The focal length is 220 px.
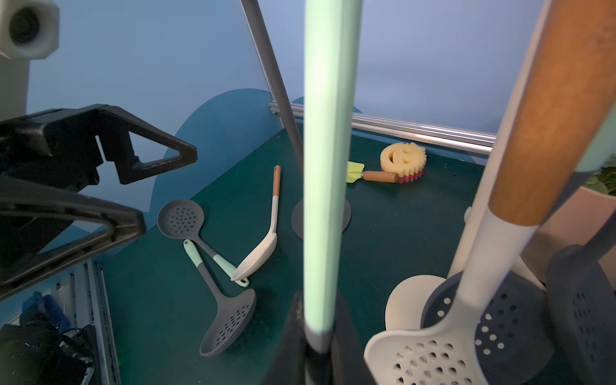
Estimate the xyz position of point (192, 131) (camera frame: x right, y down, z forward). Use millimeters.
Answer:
(-352, -137, 653)

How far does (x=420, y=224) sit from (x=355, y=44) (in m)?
0.451

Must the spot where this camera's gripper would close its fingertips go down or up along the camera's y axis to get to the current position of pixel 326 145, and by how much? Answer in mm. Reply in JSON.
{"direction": "up", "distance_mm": 58}

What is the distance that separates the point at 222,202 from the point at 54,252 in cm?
52.2

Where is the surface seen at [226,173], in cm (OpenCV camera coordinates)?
(-28.1, -2.3, 73.6)

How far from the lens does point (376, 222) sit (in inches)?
17.79

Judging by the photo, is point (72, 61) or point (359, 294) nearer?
point (359, 294)

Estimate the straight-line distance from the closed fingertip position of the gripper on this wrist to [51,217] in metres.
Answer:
0.148

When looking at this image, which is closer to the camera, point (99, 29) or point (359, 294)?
point (359, 294)

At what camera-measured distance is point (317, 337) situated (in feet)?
0.218

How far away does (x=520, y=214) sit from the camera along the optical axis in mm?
90

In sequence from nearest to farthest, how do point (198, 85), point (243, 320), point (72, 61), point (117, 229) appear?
point (117, 229) < point (243, 320) < point (72, 61) < point (198, 85)

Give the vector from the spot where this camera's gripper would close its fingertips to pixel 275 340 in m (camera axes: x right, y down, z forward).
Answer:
(-0.057, 0.185, 0.247)

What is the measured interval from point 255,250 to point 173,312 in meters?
0.191

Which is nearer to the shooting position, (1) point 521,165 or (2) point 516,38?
(1) point 521,165

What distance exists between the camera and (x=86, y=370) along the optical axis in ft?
1.152

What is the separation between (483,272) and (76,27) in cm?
73.8

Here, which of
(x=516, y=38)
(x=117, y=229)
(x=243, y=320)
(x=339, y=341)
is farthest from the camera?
(x=516, y=38)

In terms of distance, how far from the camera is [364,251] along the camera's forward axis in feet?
1.351

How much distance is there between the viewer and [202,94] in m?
0.645

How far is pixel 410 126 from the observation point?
0.532 meters

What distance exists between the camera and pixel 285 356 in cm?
6.1

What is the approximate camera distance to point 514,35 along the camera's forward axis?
0.353 m

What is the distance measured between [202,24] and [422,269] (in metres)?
0.765

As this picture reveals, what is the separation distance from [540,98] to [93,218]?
0.682 feet

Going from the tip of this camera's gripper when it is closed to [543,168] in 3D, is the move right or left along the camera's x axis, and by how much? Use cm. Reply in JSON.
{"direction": "right", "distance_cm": 8.2}

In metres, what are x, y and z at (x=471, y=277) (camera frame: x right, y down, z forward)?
(0.095, 0.053, 0.125)
